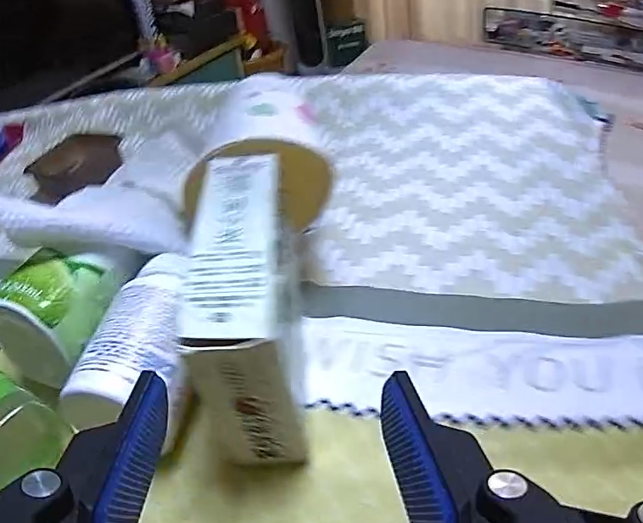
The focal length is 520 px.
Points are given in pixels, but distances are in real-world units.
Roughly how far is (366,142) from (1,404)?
300 millimetres

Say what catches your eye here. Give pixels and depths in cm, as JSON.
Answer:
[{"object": "carton", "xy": [248, 295], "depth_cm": 15.9}]

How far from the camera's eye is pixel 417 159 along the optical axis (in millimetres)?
355

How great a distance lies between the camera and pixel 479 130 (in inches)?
14.18

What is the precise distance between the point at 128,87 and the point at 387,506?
1.80 metres

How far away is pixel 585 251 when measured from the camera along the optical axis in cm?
26.2

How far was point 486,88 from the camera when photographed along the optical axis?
1.275ft

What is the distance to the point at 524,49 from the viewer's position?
7.136 ft

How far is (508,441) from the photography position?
0.608ft

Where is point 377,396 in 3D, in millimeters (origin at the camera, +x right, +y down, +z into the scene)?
(24, 55, 211)

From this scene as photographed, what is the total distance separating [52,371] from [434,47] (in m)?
2.51

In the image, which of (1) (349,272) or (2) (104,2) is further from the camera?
(2) (104,2)

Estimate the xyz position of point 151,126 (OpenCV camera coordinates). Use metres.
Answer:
(-0.150, -0.120, 0.438)

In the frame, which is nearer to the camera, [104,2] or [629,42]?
[104,2]

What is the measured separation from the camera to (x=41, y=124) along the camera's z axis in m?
0.48

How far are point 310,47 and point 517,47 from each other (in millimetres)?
996

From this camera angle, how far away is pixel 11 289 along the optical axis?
0.20 m

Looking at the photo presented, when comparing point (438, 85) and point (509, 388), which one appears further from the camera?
point (438, 85)
